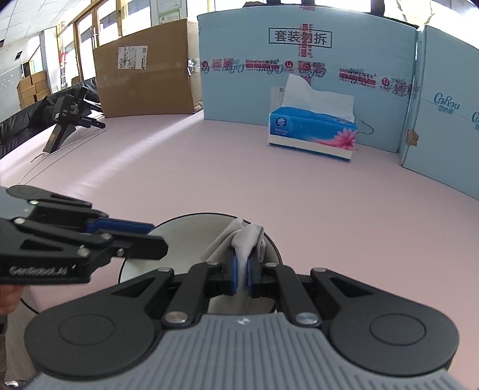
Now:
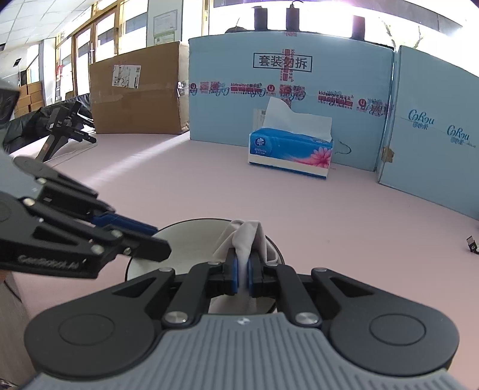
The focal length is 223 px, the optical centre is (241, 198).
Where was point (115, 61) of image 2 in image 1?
[119, 43]
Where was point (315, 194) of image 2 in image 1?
[341, 179]
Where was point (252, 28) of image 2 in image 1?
[265, 2]
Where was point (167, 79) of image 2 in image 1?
[176, 57]
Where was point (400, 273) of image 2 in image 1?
[426, 268]
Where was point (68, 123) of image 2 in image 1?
[74, 110]
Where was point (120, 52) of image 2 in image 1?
[124, 33]
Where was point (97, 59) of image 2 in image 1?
[101, 43]
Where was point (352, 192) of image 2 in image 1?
[377, 176]
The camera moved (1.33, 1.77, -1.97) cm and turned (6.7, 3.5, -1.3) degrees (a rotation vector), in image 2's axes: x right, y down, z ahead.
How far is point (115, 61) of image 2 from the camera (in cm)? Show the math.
Match in image 1: (119, 43)
Lens distortion: too large to triangulate
Estimated depth: about 54.6 cm
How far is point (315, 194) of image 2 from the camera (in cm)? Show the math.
Match in image 1: (341, 179)
Lens distortion: too large to triangulate
Estimated depth: about 34.2 cm
